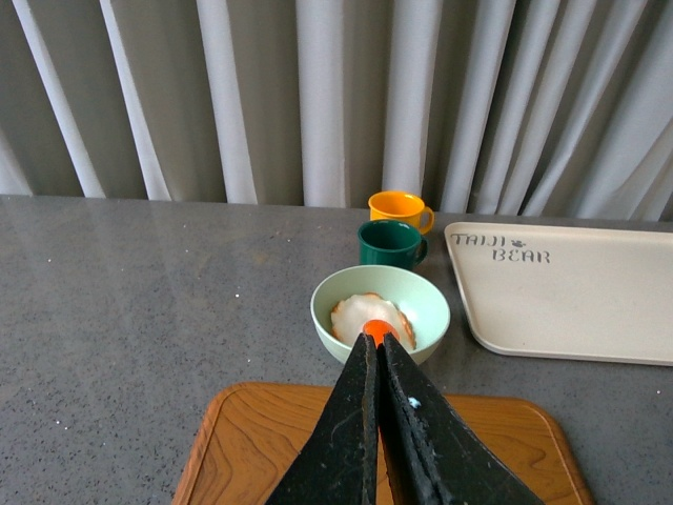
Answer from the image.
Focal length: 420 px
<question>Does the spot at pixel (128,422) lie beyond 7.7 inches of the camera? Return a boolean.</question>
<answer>true</answer>
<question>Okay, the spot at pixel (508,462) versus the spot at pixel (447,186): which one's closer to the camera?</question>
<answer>Of the spot at pixel (508,462) and the spot at pixel (447,186), the one in front from the camera's view is the spot at pixel (508,462).</answer>
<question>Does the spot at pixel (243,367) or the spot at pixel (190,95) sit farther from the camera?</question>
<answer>Between the spot at pixel (243,367) and the spot at pixel (190,95), the one lying at greater depth is the spot at pixel (190,95).</answer>
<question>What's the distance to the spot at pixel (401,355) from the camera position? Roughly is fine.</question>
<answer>The camera sees the spot at pixel (401,355) at a depth of 3 inches.</answer>
